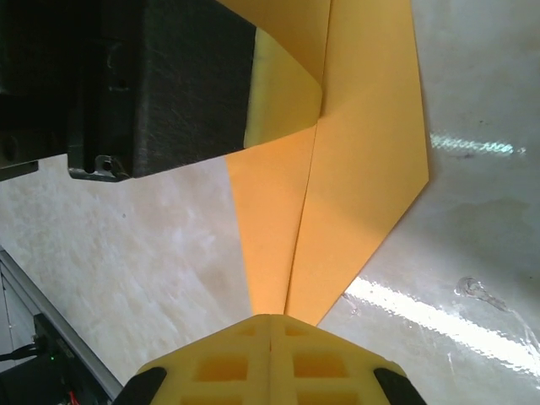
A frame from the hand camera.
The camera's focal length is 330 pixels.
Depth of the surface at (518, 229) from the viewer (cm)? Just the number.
9.5

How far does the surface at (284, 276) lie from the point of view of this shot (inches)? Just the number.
6.1

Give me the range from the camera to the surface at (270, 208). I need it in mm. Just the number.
154

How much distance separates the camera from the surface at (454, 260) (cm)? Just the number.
10.7

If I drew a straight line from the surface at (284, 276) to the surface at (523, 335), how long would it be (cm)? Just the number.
9.0

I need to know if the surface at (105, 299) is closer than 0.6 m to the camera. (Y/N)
Y

